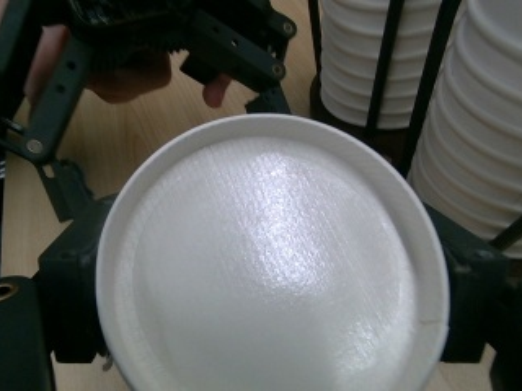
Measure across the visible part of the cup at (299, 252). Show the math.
Actual span ≈ 6.8 cm
Endpoints: (98, 252), (441, 252)
Apparent span = 441 − 98 = 343 px
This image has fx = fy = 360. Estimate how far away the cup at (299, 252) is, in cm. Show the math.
Distance from the camera = focal length × actual span / apparent span = 360 × 6.8 / 343 = 7.1 cm
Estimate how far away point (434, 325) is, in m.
0.07
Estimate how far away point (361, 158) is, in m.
0.08
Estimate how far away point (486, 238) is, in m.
0.17
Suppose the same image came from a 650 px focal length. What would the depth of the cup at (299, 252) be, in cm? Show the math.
Distance from the camera = focal length × actual span / apparent span = 650 × 6.8 / 343 = 12.9 cm
